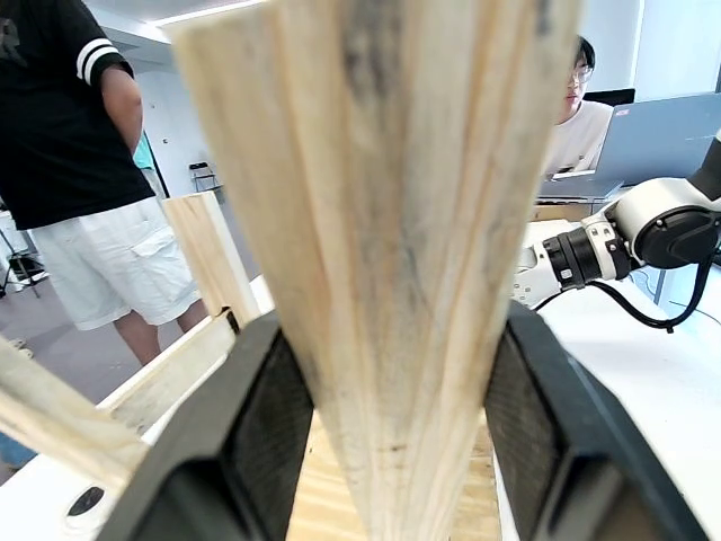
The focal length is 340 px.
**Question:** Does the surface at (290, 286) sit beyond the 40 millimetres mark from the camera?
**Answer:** Yep.

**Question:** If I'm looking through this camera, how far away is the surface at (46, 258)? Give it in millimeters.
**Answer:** 968

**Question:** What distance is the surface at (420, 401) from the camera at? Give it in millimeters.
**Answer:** 73

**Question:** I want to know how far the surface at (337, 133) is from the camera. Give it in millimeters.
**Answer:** 48

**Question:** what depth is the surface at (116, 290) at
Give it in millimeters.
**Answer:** 1028

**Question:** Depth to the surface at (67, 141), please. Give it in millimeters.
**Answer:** 884

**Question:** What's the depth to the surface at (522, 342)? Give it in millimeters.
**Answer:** 65

